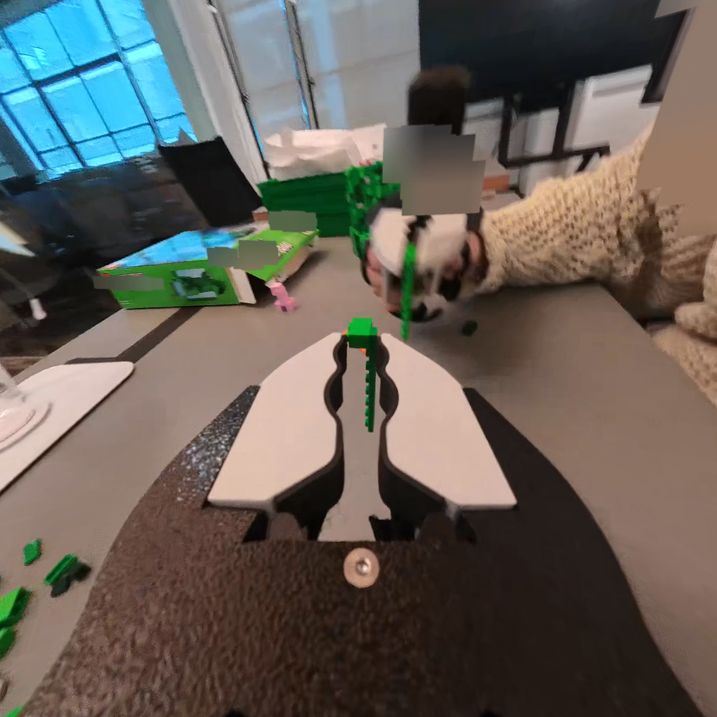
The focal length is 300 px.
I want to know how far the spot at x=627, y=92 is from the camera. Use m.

Around 2.842 m.

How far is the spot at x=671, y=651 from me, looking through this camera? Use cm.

Around 12.2 cm.

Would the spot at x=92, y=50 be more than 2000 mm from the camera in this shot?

Yes.

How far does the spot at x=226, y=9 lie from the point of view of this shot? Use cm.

Around 325.0 cm.

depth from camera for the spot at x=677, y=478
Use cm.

Around 17.3 cm.

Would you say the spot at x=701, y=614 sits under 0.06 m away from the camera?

No.

